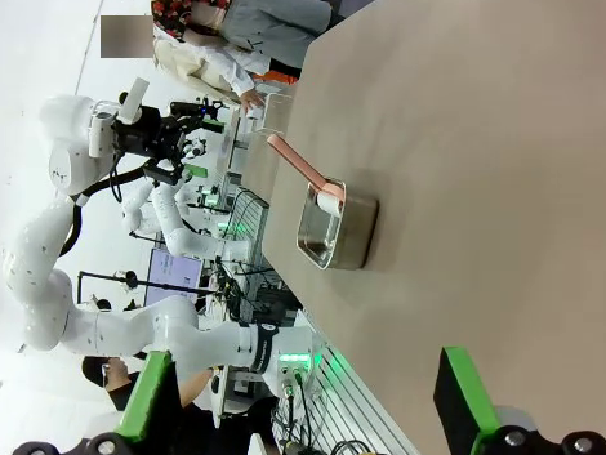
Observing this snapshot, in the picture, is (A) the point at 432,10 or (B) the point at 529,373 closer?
(B) the point at 529,373

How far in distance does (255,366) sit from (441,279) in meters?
0.76

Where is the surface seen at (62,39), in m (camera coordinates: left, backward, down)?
(2.388, -3.956, -1.871)

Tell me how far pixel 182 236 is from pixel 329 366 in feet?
4.51

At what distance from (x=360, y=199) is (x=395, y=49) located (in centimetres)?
25.7

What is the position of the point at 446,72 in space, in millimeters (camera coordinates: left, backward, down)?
(-175, -535, -191)

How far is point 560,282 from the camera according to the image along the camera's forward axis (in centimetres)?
32.2

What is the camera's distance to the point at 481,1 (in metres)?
0.48

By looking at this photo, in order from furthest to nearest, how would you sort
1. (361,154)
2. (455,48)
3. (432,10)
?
1. (361,154)
2. (432,10)
3. (455,48)

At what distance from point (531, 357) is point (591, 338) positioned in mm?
61

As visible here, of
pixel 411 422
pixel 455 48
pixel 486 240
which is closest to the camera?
pixel 486 240

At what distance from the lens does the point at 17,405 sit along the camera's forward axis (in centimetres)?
309.6

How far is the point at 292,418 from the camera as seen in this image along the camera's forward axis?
1150mm

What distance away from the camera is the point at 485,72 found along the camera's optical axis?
458 mm

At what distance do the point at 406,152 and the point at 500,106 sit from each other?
18.6cm

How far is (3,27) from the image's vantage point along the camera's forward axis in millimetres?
3688

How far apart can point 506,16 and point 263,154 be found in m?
2.13

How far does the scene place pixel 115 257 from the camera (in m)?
4.32

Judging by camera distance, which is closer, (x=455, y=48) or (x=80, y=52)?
(x=455, y=48)

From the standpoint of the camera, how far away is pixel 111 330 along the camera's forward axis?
988 mm

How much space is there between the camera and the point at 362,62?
0.82m

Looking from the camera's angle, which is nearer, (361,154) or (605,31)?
(605,31)

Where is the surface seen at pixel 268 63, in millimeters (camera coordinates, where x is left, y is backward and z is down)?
(191, -2462, -900)
